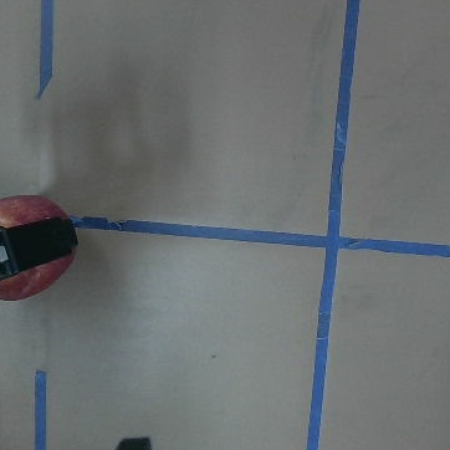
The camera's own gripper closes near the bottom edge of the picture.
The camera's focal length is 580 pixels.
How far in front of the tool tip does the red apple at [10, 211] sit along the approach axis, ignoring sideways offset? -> around 285 mm
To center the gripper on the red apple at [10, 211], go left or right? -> left
